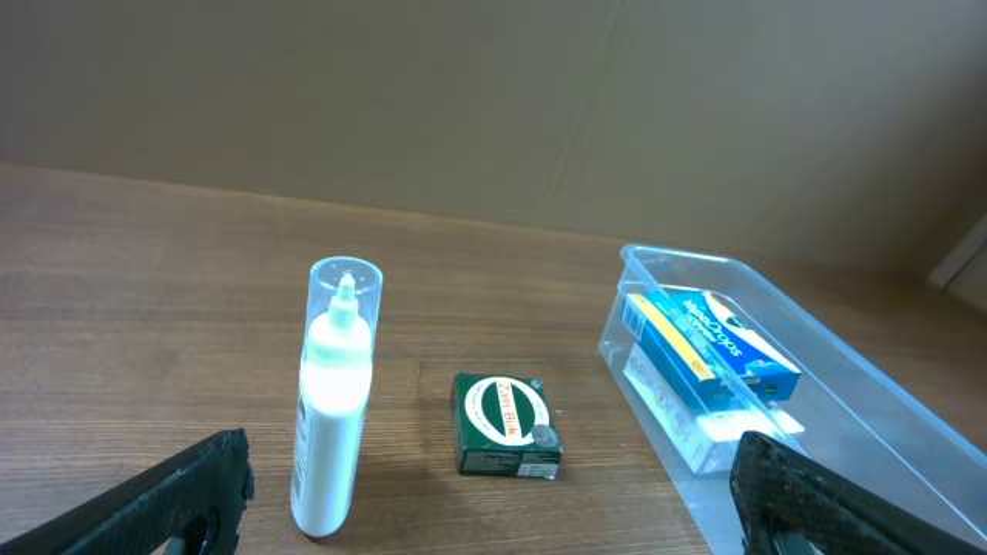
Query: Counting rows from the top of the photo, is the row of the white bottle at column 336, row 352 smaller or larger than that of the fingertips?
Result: smaller
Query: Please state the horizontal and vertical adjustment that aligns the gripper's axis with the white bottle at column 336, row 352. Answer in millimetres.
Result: 63 millimetres left / 44 millimetres down
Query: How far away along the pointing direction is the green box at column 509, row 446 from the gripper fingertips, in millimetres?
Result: approximately 154 millimetres
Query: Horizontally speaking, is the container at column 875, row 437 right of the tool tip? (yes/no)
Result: yes
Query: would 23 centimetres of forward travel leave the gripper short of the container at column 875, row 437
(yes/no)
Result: no
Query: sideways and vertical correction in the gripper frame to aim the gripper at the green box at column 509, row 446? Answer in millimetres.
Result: 9 millimetres right / 149 millimetres down
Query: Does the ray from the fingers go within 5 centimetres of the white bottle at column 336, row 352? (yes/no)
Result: no
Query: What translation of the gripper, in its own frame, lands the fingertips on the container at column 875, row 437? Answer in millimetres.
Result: 247 millimetres right / 161 millimetres down / 173 millimetres forward
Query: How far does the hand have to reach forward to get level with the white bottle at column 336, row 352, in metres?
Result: approximately 0.098 metres
